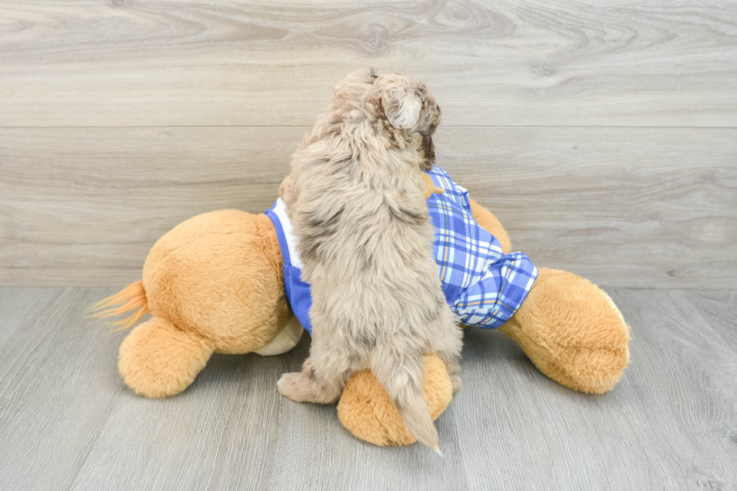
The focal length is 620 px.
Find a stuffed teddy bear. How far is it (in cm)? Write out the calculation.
Pixel: (259, 315)
Edges: (97, 304), (627, 326)
Size in pixels = √((627 - 97)² + (326 - 304)²) = 530 px
Physical size ≈ 48.0 cm
Depth = focal length × physical size / size in pixels = 620 × 48.0 / 530 = 56.2 cm
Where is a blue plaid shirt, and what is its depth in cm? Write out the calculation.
Pixel: (456, 259)
Edges: (282, 250), (537, 271)
Size in pixels = √((537 - 282)² + (271 - 250)²) = 256 px
Physical size ≈ 23.0 cm
Depth = focal length × physical size / size in pixels = 620 × 23.0 / 256 = 55.7 cm
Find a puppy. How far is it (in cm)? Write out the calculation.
Pixel: (371, 247)
Edges: (362, 73), (423, 443)
Size in pixels = √((423 - 362)² + (443 - 73)²) = 375 px
Physical size ≈ 29.0 cm
Depth = focal length × physical size / size in pixels = 620 × 29.0 / 375 = 47.9 cm
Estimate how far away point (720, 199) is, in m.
0.71
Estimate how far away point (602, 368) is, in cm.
54.5
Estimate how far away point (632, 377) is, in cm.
60.1
